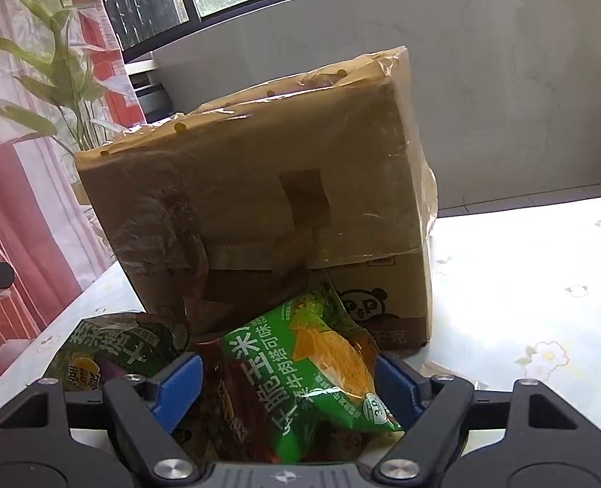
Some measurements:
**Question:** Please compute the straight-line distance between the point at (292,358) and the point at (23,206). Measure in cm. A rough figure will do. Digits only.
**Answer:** 60

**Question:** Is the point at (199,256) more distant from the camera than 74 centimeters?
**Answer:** no

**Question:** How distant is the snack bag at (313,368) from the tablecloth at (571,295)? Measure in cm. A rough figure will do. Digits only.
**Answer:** 26

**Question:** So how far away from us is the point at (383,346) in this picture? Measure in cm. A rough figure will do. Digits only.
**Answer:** 31

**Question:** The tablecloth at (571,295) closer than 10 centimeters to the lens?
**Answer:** no

